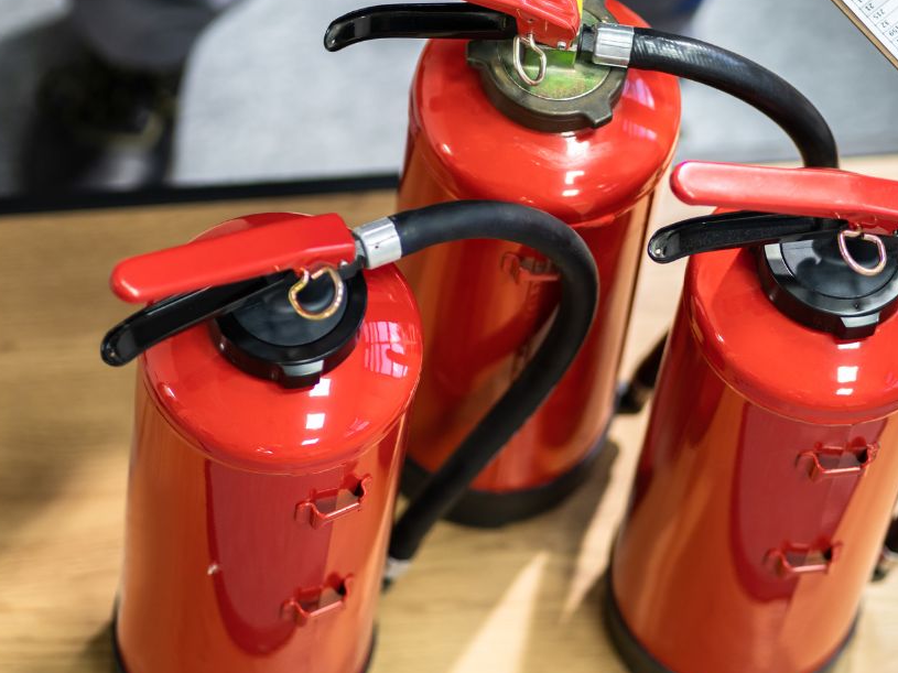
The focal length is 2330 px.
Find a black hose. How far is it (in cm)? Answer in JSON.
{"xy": [538, 366], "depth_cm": 139.4}
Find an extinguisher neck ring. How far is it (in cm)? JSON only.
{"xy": [562, 80], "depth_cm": 138.3}
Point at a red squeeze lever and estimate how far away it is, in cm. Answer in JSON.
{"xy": [799, 194], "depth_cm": 127.9}
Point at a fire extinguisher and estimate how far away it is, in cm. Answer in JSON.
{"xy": [549, 153], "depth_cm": 137.0}
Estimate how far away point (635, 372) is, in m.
1.656
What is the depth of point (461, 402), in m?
1.508
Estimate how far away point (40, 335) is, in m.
1.646
